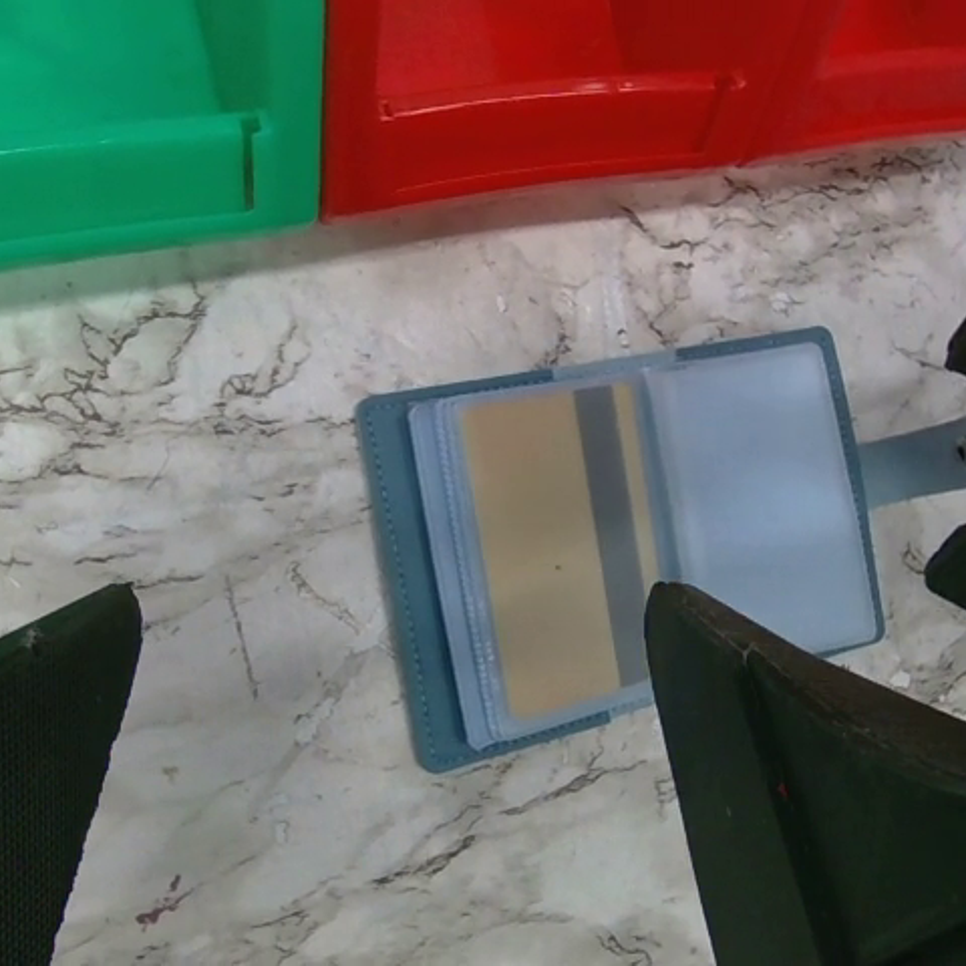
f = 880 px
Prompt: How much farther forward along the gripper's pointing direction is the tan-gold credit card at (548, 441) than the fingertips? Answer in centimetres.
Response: 8.4 cm.

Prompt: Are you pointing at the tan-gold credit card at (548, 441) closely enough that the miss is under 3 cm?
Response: No.

